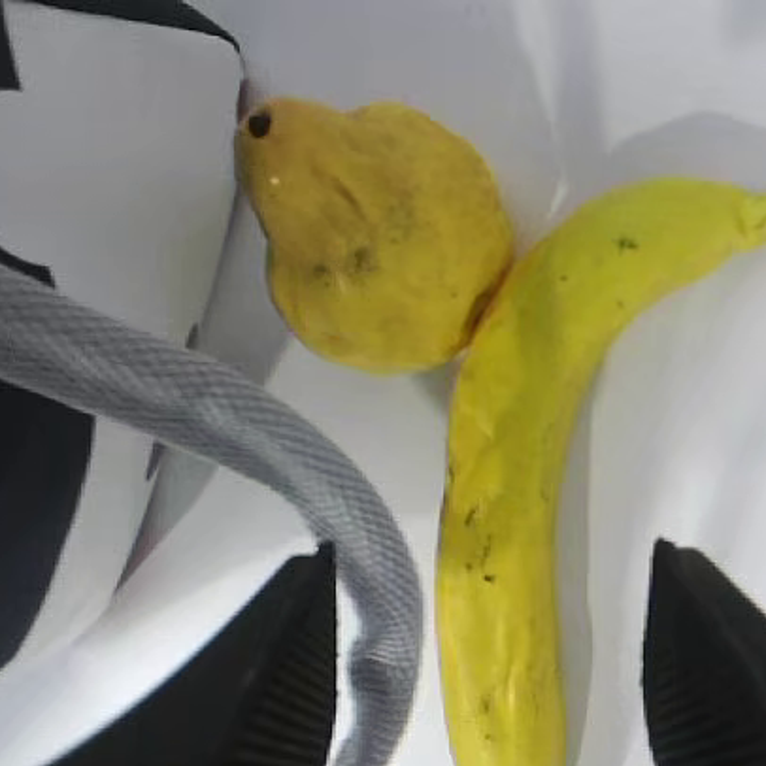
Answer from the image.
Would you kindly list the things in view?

A yellow pear-shaped fruit, a banana, a grey braided tube, a black and white object, and black gripper fingers.

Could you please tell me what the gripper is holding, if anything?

The gripper doesn't appear to be holding anything.

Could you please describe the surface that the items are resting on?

They are resting on a smooth, white surface.

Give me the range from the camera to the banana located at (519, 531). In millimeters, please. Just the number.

241

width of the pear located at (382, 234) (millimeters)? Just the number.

64

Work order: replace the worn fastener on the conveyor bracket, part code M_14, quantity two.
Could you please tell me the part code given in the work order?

M_14

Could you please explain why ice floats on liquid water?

Ice floats because it is less dense than liquid water.

